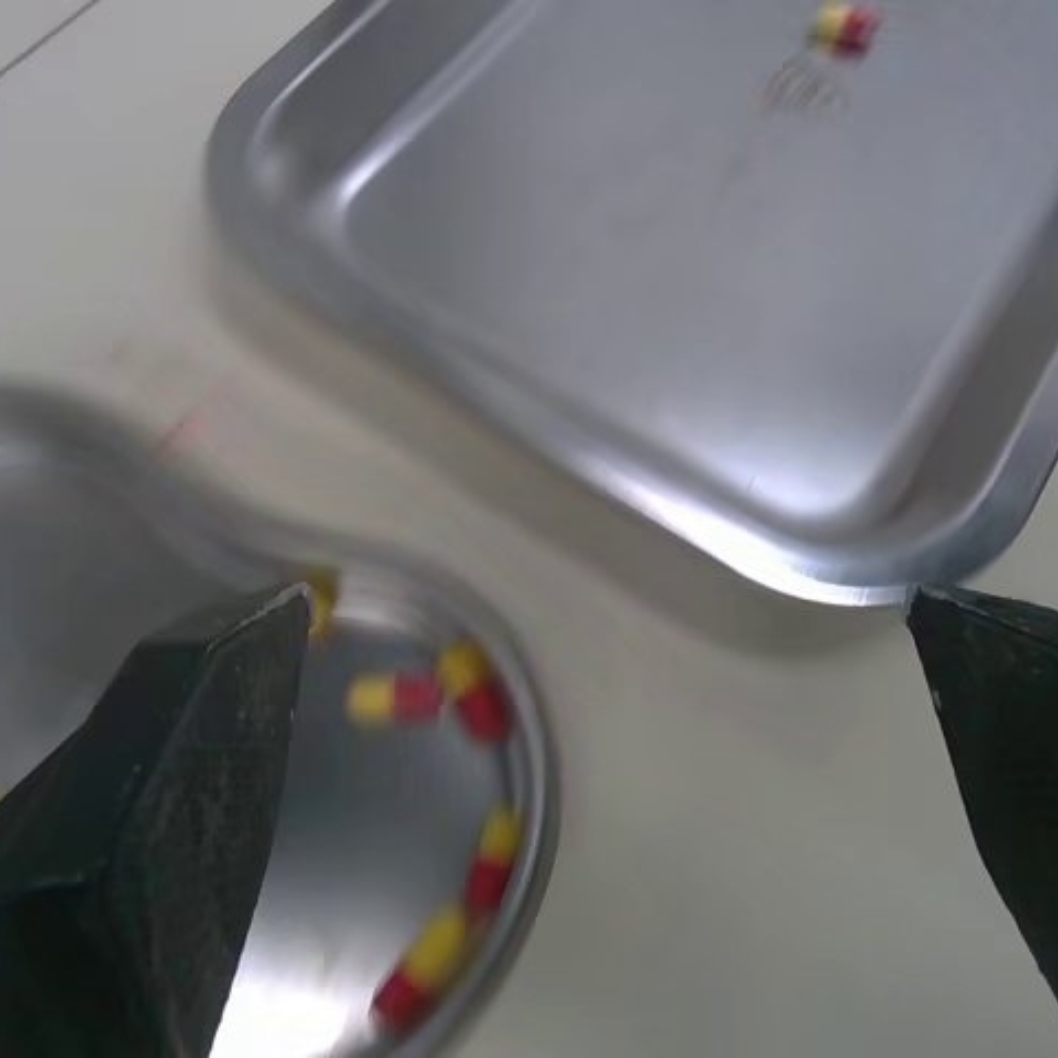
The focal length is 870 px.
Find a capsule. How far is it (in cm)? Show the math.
Pixel: (474, 688)
Endpoints: (451, 646), (501, 739)
Size in pixels = √((501 - 451)² + (739 - 646)²) = 106 px
Actual size ≈ 2.1 cm
Distance = focal length × actual size / size in pixels = 870 × 2.1 / 106 = 17.2 cm
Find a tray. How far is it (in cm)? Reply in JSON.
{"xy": [803, 296], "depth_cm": 22.8}
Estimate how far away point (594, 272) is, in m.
0.229
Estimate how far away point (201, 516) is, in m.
0.180
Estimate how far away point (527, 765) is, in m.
0.170
